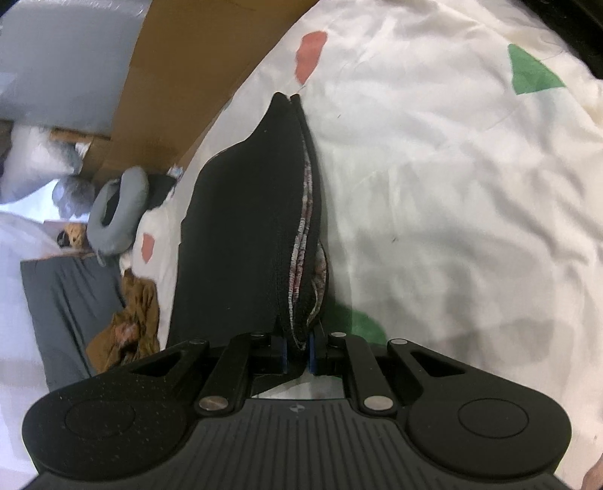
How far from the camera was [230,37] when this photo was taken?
0.331 metres

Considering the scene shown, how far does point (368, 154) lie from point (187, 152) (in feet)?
2.093

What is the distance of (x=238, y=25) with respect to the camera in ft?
1.004

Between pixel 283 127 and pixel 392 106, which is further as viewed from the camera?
pixel 283 127

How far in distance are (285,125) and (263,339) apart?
18.6 centimetres

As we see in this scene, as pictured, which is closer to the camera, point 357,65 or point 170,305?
point 357,65

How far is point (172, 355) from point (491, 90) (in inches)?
7.47

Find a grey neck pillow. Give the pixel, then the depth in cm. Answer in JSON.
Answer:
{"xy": [117, 215], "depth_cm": 65.6}

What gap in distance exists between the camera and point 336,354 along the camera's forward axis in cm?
9.2

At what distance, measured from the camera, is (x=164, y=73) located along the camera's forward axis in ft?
1.295

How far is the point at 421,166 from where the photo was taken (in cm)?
14.7

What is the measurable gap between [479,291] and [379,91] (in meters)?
0.153

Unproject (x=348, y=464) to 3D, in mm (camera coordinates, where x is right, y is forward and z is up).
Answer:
(9, 39, -37)

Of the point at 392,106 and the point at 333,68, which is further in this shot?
the point at 333,68

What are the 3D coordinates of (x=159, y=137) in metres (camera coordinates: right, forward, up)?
(-0.362, 0.616, 0.306)

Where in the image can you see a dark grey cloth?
[60,308]

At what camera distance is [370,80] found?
18.3cm

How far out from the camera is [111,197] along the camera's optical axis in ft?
2.378

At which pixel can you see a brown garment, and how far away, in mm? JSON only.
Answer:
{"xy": [128, 328], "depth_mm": 594}

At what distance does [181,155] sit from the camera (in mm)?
713
